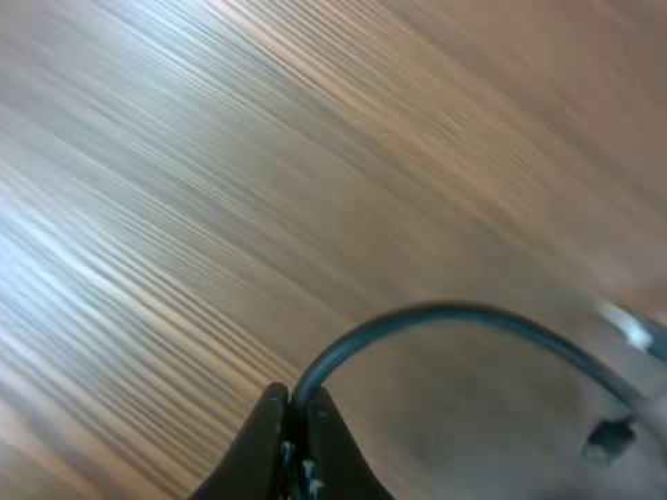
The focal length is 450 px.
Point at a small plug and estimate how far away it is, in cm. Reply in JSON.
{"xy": [609, 442], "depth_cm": 24.2}
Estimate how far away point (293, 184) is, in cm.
22.6
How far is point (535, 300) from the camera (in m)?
0.229
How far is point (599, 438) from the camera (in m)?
0.241
